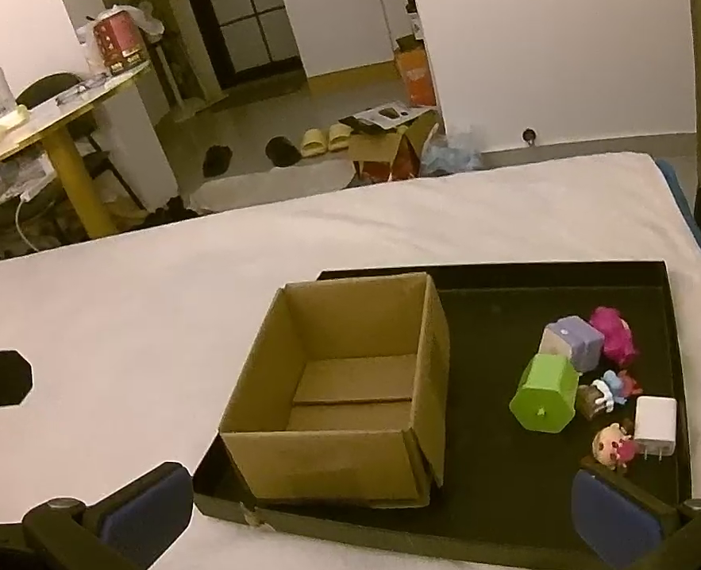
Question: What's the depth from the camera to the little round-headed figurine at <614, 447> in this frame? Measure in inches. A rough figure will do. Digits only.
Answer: 16

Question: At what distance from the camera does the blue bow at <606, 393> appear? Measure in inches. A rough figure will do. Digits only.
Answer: 19

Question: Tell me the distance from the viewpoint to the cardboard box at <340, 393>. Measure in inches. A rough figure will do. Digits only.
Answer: 23

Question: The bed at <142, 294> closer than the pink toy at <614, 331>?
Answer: No

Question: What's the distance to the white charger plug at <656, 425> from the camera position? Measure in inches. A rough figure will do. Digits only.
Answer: 17

